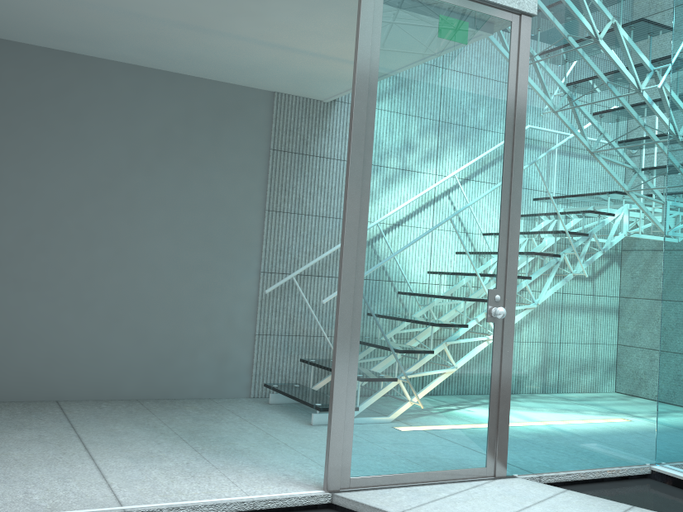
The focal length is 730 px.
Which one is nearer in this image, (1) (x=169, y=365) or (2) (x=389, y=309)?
(2) (x=389, y=309)

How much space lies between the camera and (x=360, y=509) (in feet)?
8.84

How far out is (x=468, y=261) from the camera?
310 centimetres

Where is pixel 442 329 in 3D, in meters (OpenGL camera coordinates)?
(0.42, -0.31, -3.04)

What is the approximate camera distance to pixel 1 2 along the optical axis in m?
3.48

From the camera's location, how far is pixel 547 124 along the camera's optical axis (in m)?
3.30

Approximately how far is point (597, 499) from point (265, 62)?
9.22 feet

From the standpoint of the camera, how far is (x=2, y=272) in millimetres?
4096

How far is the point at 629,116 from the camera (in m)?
3.54

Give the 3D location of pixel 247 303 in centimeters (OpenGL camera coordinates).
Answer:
(-60, -30, -475)

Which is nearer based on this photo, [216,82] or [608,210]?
[608,210]

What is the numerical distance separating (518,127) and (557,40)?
1.61 feet

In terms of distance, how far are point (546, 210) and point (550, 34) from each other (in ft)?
2.66

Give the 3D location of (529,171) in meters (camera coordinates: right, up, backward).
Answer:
(0.84, 0.38, -3.25)

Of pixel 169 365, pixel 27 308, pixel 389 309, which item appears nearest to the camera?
pixel 389 309

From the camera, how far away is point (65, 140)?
167 inches

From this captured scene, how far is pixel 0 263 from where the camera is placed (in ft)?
13.4

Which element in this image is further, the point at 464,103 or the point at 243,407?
the point at 243,407

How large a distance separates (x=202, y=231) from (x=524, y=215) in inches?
85.5

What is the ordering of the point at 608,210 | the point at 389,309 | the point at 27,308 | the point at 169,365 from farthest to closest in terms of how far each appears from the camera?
the point at 169,365
the point at 27,308
the point at 608,210
the point at 389,309

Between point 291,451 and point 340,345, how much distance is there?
2.76 feet

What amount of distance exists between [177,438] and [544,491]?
1677 millimetres

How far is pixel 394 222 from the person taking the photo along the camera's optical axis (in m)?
2.93
